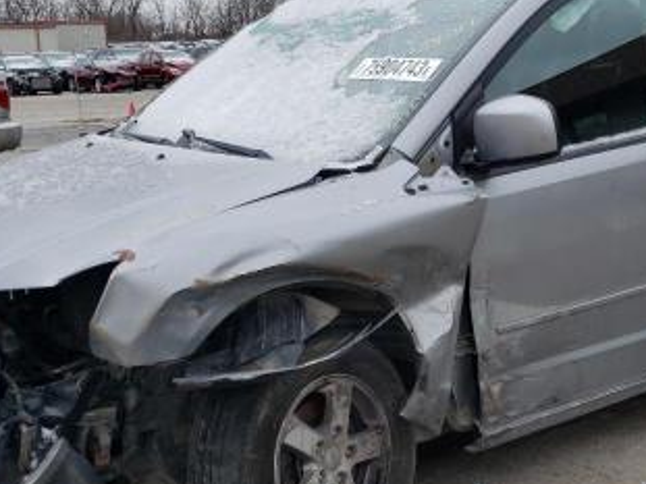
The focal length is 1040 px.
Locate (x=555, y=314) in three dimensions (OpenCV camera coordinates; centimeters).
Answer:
(77, 24, 336)

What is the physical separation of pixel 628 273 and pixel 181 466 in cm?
164

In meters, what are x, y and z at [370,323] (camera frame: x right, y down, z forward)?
(0.14, 0.24, 3.02)

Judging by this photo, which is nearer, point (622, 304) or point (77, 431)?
point (77, 431)

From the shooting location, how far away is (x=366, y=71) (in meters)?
3.54

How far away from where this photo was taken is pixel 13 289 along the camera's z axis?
2792 mm

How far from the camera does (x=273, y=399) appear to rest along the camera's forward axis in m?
2.83

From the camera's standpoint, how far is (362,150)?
317cm

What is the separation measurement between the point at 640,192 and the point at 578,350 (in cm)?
59

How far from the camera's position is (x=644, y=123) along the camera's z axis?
3.61 m

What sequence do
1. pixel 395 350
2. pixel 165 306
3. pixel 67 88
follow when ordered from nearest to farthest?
pixel 165 306, pixel 395 350, pixel 67 88

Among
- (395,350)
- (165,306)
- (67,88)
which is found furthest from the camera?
(67,88)

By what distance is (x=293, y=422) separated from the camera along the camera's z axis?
115 inches

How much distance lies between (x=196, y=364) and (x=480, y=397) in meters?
0.95

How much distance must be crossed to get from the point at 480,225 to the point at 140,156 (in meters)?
1.25

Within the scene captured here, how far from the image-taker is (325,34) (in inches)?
157

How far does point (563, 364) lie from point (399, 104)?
1023 mm

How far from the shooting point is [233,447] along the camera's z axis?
2.82m

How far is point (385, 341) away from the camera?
3163mm

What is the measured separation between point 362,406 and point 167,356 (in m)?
0.69

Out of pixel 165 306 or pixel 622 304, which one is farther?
pixel 622 304

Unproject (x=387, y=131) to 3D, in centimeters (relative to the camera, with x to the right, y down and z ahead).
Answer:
(20, -34, 320)

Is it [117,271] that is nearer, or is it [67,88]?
[117,271]
